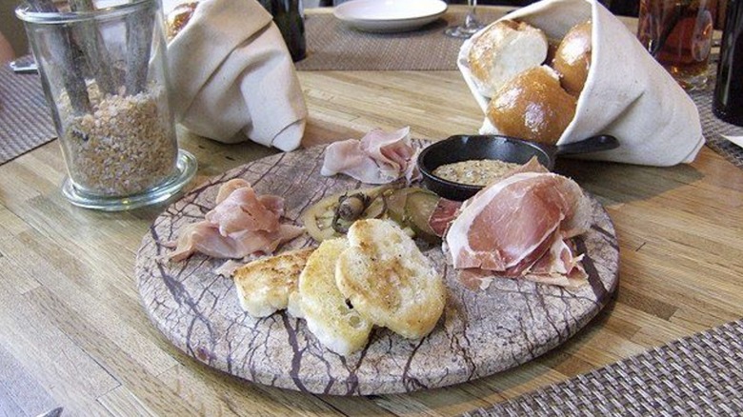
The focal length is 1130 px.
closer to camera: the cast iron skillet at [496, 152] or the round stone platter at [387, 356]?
round stone platter
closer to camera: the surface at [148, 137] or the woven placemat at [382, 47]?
surface at [148, 137]
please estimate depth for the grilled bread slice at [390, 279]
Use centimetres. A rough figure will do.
67
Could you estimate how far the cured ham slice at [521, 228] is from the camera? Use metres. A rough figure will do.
0.73
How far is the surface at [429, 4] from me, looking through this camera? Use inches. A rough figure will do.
54
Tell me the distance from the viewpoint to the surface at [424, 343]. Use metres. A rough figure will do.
0.67
